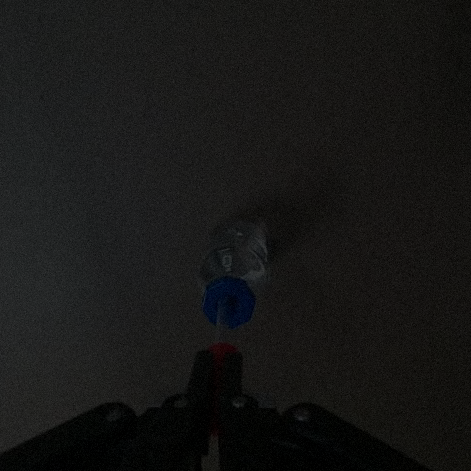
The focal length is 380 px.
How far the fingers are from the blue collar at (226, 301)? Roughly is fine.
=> about 9 cm
